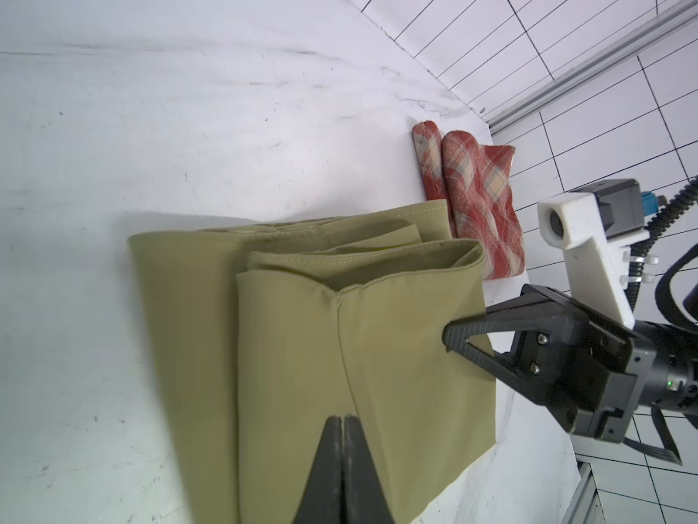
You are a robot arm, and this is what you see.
Input: By how much does the camera's distance to the spot at <421, 441> exceed its distance to the spot at <266, 387>?
Output: Roughly 4.1 cm.
Input: please estimate depth for the spot at <526, 18>
Output: It's 50.8 cm away.
Input: Would you say the spot at <492, 504> sits under 80 cm away from the camera?
Output: yes
Input: How long would a straight line from the spot at <266, 387> to the spot at <526, 18> be?
Output: Best guess: 66.0 cm.
Input: Which is closer: the spot at <79, 248>, the spot at <521, 232>?
Output: The spot at <79, 248> is closer.
